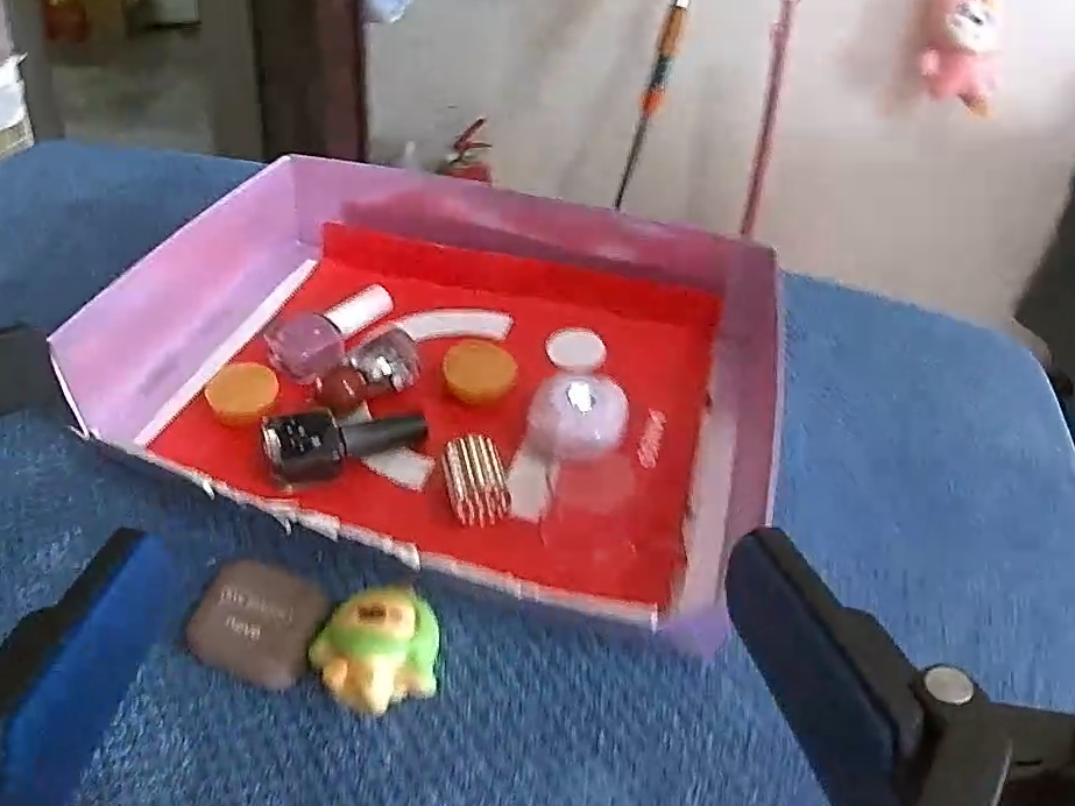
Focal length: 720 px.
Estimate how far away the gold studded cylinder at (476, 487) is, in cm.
31.6
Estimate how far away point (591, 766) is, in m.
0.220
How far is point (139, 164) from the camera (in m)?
0.606
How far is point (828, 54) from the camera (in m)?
1.188
